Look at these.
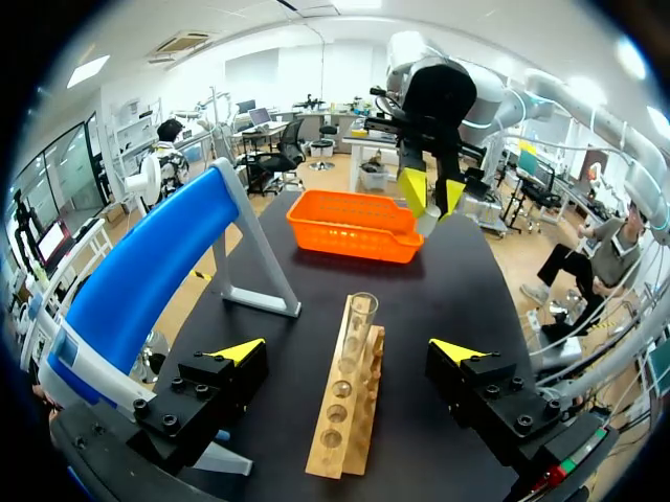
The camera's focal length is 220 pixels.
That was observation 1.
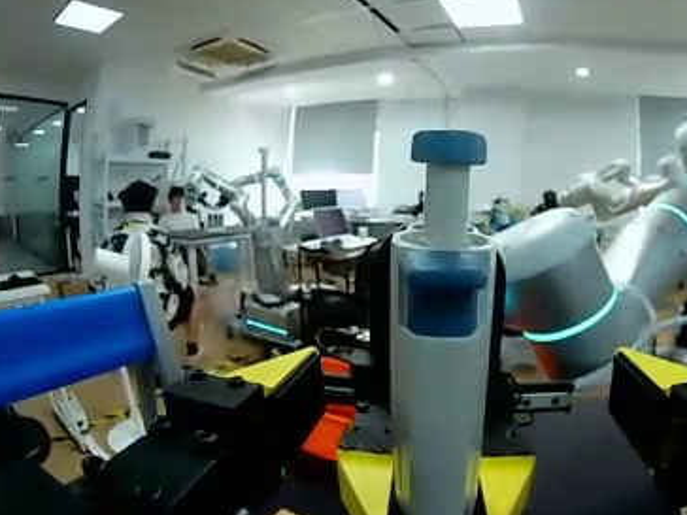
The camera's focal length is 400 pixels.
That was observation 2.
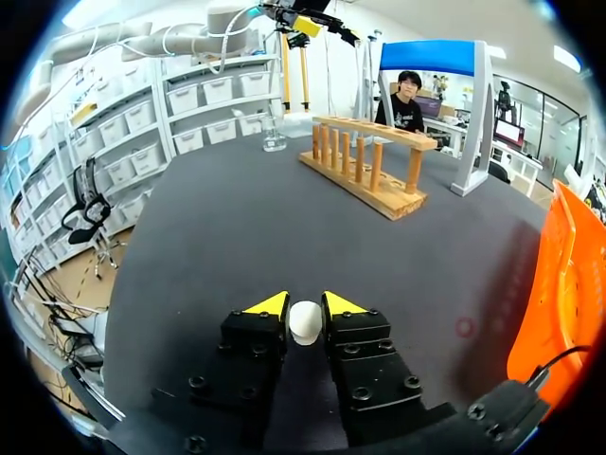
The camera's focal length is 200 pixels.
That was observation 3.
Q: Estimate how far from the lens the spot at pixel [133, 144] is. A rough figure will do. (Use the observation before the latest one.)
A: 4.2 metres
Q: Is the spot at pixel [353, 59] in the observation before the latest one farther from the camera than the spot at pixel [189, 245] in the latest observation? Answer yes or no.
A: Yes
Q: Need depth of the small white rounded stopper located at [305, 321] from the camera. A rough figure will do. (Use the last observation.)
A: 0.1 metres
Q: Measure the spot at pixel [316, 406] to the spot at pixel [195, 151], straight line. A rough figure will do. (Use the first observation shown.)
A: 5.2 metres
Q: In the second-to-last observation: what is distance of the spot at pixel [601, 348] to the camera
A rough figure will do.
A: 0.3 metres
